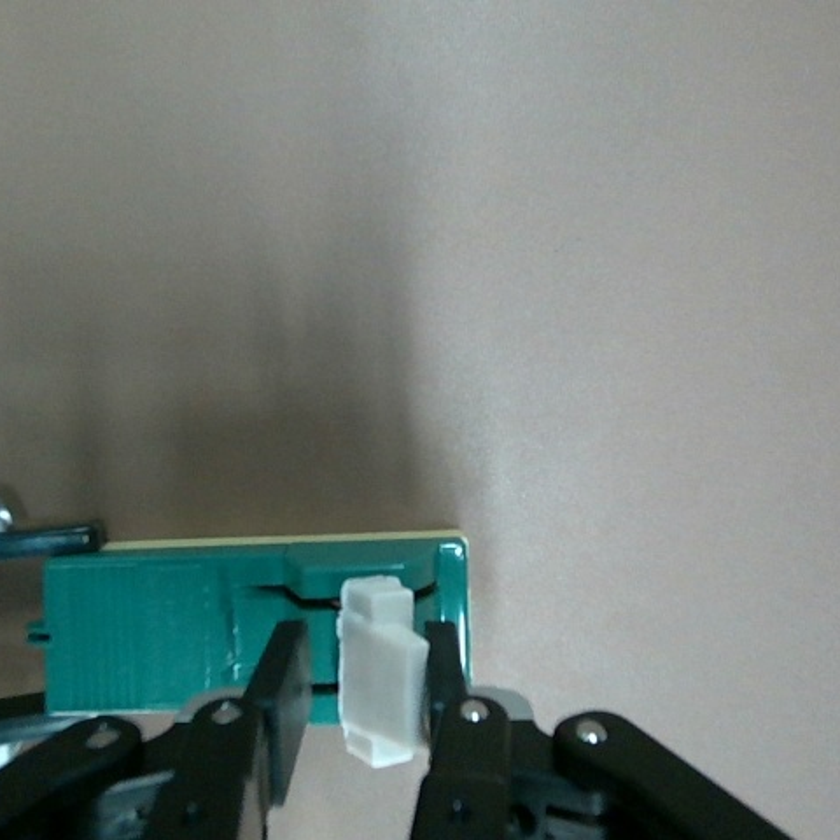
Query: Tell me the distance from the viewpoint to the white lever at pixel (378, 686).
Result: Approximately 14.4 cm.
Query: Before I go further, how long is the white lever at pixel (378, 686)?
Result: I'd guess 4.0 cm.
